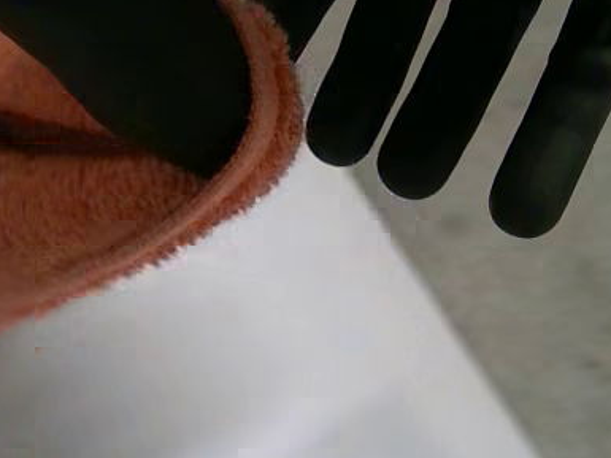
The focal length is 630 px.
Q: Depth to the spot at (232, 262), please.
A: Approximately 19.1 in.
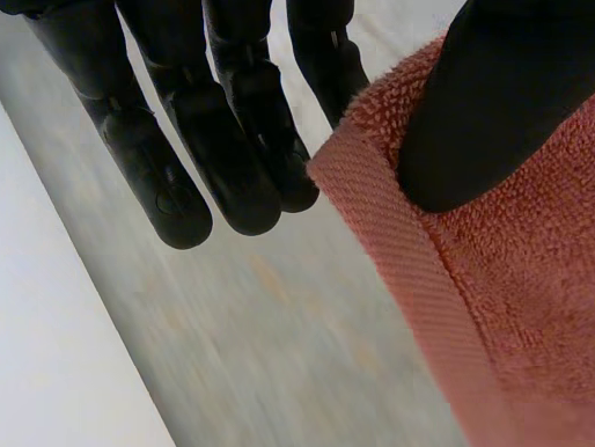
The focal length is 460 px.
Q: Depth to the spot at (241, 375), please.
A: Approximately 22.0 in.
